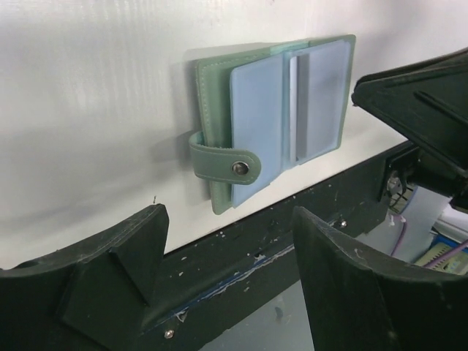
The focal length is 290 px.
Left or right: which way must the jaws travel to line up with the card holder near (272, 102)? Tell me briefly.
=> The card holder near (272, 102) is positioned to the gripper's right.
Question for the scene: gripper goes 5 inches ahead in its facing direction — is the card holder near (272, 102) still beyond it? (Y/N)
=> N.
